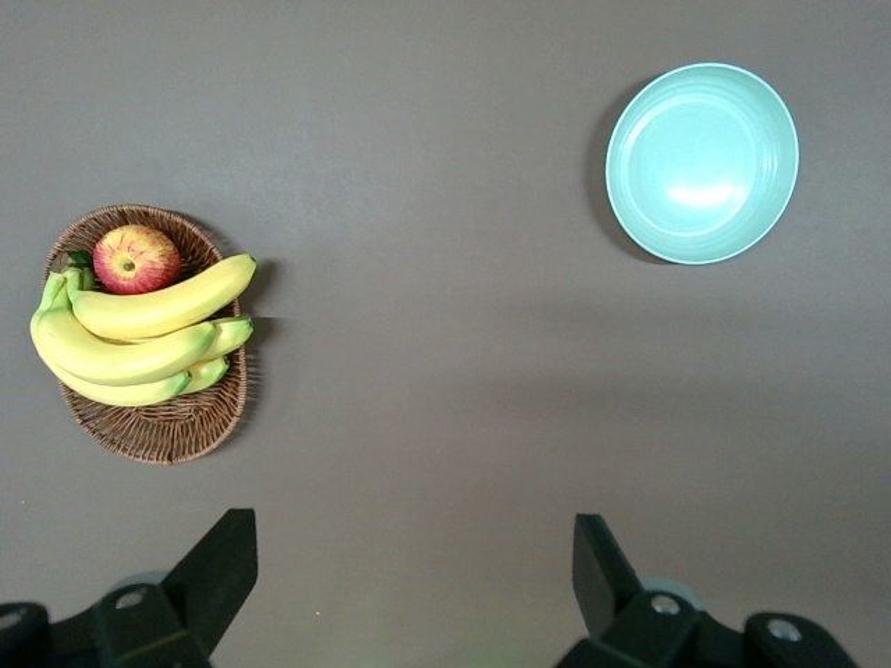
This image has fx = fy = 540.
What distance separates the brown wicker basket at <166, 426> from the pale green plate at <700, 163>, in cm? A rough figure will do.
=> Approximately 65cm.
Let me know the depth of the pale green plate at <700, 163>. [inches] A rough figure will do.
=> Approximately 22in.
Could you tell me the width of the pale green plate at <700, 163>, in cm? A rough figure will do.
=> Approximately 20cm.
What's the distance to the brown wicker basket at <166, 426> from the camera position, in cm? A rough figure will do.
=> Approximately 60cm.
